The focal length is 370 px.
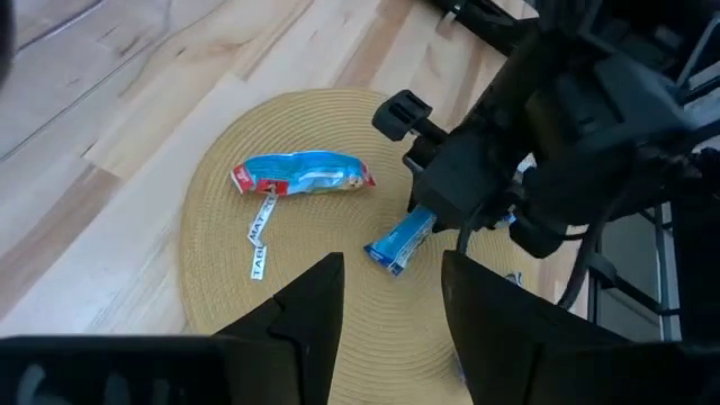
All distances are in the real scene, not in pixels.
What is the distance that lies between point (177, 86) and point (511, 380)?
36.7 cm

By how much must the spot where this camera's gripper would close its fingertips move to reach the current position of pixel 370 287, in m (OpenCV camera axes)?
(-0.003, 0.056, 0.226)

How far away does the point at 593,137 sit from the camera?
0.557 feet

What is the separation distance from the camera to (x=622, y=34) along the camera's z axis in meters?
0.19

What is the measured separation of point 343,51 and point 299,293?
0.42m

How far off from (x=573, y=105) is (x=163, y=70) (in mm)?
340

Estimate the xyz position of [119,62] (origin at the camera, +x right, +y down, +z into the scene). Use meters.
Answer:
(-0.218, -0.129, 0.324)

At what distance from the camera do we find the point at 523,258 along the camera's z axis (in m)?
0.43

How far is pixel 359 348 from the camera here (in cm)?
31.0

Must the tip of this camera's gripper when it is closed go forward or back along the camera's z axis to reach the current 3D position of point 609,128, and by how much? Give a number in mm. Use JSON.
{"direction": "forward", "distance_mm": 58}

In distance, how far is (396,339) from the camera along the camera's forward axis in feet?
1.07

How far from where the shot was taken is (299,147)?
14.31 inches

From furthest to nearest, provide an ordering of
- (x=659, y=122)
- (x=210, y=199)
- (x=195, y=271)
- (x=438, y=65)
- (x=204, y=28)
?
(x=438, y=65) → (x=204, y=28) → (x=210, y=199) → (x=195, y=271) → (x=659, y=122)

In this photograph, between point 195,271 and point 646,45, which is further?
point 195,271

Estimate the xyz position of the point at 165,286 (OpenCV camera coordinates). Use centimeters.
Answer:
(-14.7, 6.0, 27.1)

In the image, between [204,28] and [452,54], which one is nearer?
[204,28]

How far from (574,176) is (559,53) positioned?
7.9 cm

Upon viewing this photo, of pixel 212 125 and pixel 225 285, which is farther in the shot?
pixel 212 125

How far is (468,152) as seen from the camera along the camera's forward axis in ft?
0.85

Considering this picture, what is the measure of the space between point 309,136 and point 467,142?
171 millimetres

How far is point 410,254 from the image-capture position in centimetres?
34.7

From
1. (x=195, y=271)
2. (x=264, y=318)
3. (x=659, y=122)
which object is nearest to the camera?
(x=264, y=318)

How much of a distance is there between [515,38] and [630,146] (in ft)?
1.54

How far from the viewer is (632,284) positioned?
5.927 ft

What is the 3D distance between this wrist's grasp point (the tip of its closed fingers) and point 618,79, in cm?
15.6

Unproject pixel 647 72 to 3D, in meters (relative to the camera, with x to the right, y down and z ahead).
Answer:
(0.139, -0.065, 0.176)

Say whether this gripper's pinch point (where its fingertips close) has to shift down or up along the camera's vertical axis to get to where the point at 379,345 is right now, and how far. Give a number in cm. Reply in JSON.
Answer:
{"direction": "down", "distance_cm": 10.3}
